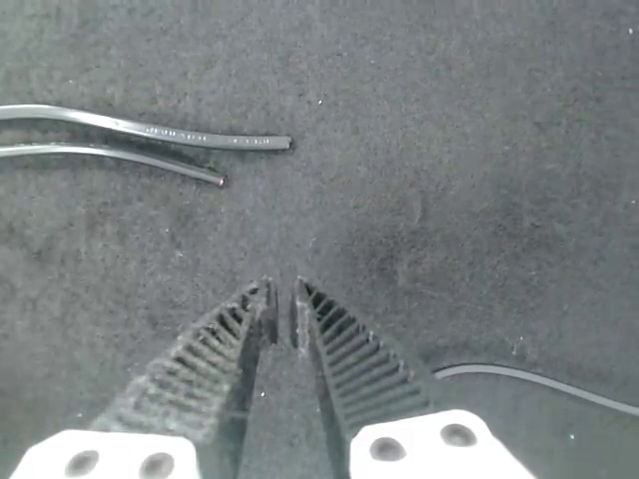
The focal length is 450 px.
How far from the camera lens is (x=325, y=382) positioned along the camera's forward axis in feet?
0.311

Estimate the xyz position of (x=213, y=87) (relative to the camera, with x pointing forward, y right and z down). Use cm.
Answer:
(15.4, -4.0, -5.2)

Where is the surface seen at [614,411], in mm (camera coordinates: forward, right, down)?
(159, 100, 61)

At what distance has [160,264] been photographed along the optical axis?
157mm

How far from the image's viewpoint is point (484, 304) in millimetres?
157

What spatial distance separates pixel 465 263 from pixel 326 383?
0.082 meters

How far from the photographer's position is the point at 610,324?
0.158 meters

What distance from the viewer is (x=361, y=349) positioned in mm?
102

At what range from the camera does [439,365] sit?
0.158m

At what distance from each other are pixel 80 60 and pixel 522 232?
0.534 ft

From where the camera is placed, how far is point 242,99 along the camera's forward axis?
0.154 meters

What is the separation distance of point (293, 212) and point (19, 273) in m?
0.098

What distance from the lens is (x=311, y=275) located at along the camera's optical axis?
157 mm

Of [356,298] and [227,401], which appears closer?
[227,401]

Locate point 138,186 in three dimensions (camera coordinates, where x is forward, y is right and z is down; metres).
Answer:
(0.156, -0.066, -0.019)

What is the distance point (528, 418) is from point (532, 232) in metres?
0.066

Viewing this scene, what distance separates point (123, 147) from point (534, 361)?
16.1 cm

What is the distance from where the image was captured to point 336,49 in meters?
0.154

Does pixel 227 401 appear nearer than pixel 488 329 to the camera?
Yes

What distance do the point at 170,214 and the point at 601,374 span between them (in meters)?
0.161
